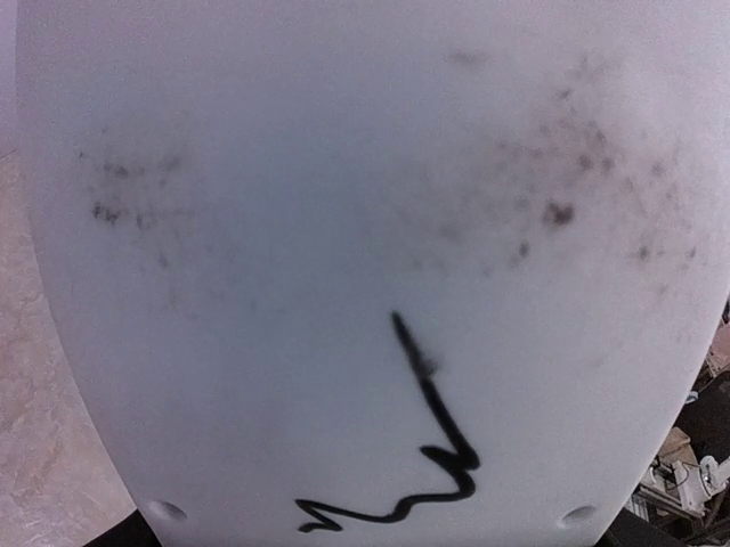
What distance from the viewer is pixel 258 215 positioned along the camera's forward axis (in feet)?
0.117

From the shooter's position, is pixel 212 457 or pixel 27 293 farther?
pixel 27 293

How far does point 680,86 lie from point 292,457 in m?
0.061

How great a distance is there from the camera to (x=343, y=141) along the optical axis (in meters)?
0.033

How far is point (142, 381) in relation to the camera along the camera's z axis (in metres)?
0.043

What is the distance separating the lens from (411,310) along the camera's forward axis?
0.126ft

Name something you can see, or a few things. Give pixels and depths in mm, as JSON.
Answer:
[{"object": "black scribble", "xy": [459, 460], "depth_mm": 45}]

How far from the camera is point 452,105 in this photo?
1.25 inches

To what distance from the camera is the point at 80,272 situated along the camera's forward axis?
0.038 m

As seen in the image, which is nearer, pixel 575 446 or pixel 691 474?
pixel 575 446

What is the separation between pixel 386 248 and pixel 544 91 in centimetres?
2.1

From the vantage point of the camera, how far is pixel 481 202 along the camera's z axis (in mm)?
35

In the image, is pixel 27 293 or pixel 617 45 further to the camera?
pixel 27 293

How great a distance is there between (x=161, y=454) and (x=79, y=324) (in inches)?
0.83

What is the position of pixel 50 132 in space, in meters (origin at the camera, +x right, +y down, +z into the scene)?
(-0.035, -0.016, 0.033)

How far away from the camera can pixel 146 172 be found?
0.034 meters

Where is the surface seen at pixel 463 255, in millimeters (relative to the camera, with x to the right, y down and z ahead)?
(9, -2, 36)
